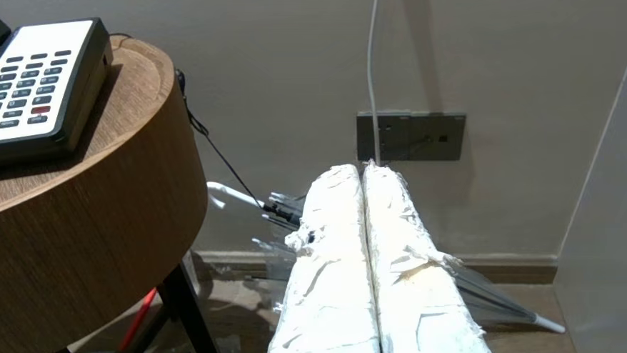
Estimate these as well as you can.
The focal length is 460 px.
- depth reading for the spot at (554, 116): 72.1 centimetres
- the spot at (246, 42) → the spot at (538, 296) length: 74.4 centimetres
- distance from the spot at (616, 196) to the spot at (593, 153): 10.0 centimetres
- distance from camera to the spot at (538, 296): 91.4 centimetres
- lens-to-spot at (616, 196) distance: 68.0 centimetres
